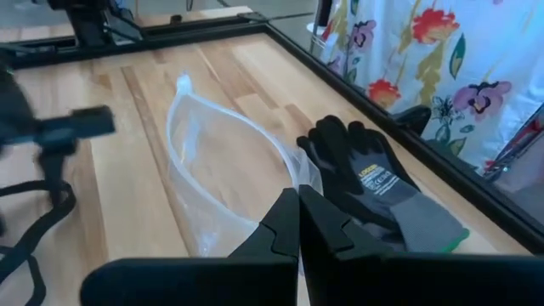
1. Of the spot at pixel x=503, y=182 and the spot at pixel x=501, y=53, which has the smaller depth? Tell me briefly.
It's the spot at pixel x=501, y=53.
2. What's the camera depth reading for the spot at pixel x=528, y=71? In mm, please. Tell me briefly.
It's roughly 846 millimetres from the lens.
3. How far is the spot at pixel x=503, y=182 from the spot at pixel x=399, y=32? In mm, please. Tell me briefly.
Around 1064 millimetres, point to point.
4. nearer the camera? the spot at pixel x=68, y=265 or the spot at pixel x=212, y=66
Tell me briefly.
Looks like the spot at pixel x=68, y=265.
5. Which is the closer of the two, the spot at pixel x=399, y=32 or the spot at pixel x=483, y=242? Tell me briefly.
Pretty sure it's the spot at pixel x=483, y=242.
